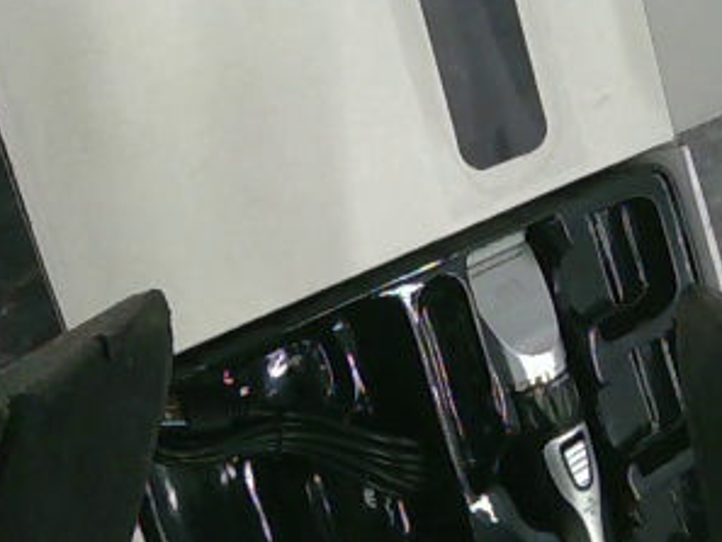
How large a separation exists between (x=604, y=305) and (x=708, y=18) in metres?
0.126

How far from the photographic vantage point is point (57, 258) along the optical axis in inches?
10.33

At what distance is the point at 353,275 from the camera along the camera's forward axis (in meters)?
0.331

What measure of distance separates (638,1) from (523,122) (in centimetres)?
8.5

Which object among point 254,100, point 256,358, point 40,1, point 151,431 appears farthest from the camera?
point 256,358

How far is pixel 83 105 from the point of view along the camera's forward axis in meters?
0.265

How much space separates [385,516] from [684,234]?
0.581 ft

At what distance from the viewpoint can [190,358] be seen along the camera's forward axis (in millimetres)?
308

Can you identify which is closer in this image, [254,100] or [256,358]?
[254,100]

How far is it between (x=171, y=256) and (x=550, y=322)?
6.52 inches

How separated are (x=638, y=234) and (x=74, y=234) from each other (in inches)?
9.43

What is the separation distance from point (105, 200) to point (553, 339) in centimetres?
18.9

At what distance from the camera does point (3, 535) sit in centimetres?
9.5

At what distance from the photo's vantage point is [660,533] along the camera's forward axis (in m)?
0.407

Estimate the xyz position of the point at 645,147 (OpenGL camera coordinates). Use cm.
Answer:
(11.8, 5.2, -38.7)

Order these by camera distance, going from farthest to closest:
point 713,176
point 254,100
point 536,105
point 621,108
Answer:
1. point 713,176
2. point 621,108
3. point 536,105
4. point 254,100

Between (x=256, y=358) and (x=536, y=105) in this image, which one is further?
(x=536, y=105)

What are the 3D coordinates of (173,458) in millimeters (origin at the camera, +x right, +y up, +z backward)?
(-57, -57, -305)

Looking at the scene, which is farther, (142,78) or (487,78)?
(487,78)

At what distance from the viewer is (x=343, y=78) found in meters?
0.310

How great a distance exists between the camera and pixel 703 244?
407 millimetres

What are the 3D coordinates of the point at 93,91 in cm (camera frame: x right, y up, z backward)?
(-7.4, 5.0, -26.6)

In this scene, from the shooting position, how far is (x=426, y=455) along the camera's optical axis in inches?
13.73
